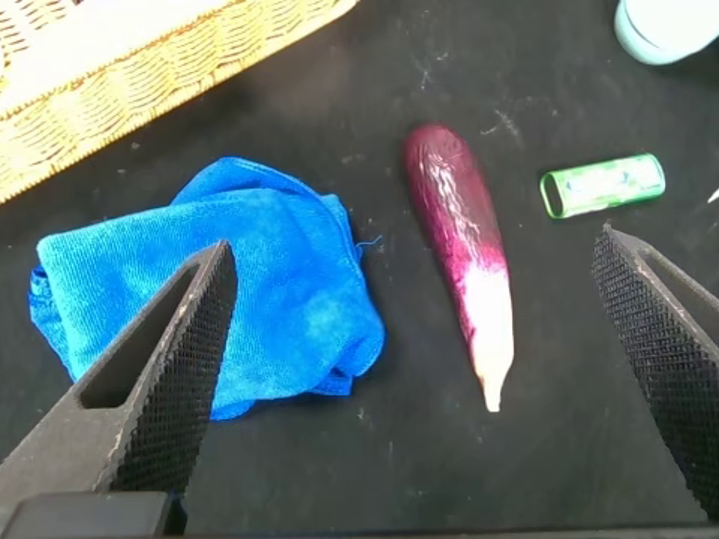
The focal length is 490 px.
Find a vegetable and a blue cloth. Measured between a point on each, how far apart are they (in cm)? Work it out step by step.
Vegetable: pixel (447, 184), depth ≈ 27.8 cm
Blue cloth: pixel (306, 334), depth ≈ 23.3 cm
Gap in the image plane ≈ 10.9 cm
Depth gap = 27.8 − 23.3 = 4.5 cm
Total distance = √(gap in the image plane² + depth gap²) = √(10.9² + 4.5²) = 11.8 cm
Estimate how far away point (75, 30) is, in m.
0.28
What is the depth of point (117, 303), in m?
0.21
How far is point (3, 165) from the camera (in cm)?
24.3
